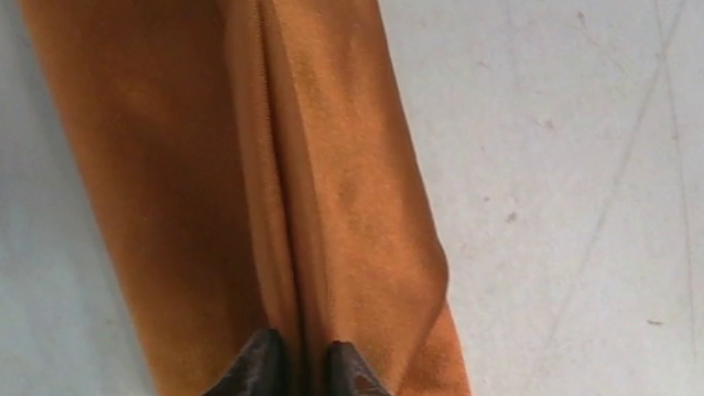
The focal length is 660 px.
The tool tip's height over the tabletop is 0.040 meters.
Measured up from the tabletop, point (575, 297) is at 0.000 meters.
